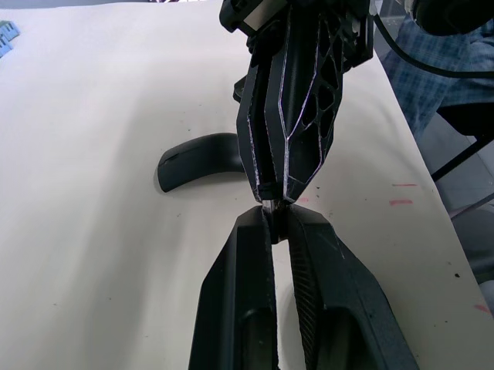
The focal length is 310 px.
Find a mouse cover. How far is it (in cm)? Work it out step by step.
Location: (196, 157)
Edges: (192, 139), (202, 177)
Apparent size = √((202 − 192)² + (177 − 139)²) = 39 px
Physical size ≈ 4.0 cm
Depth = focal length × physical size / apparent size = 310 × 4.0 / 39 = 31.8 cm
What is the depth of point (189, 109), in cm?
37.1
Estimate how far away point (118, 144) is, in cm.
34.3
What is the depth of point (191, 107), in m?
0.372
